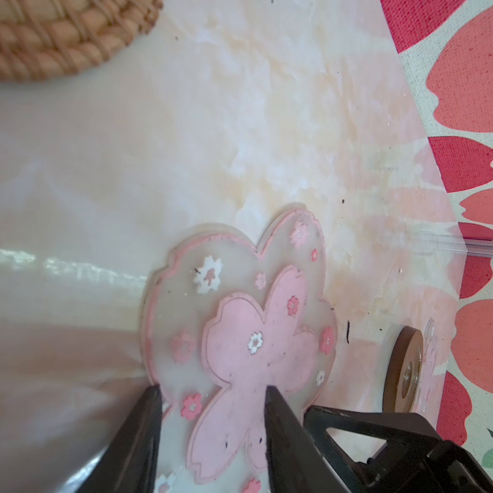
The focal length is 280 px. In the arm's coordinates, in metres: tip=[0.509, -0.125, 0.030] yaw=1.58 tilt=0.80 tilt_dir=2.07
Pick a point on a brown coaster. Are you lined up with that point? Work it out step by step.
Brown coaster: at (402, 378)
Where the gripper would land if it went straight down: (189, 379)
Error right in the image: about 0.288 m
Error up in the image: about -0.119 m
Image right, in the arm's axes = (cos(yaw), sin(yaw)) = (cos(1.58), sin(1.58)) = (-0.009, 1.000)
Image up, in the arm's axes = (-sin(yaw), cos(yaw)) = (-1.000, -0.009)
Move = error right * image right + error up * image up = 0.288 * (-0.009, 1.000) + (-0.119) * (-1.000, -0.009) = (0.116, 0.289) m
New position = tip + move = (0.509, -0.125) + (0.116, 0.289) = (0.625, 0.164) m
Length of the move = sqrt(0.116^2 + 0.289^2) = 0.311 m
Lined up (within 0.02 m)? 0.311 >= 0.02, so no
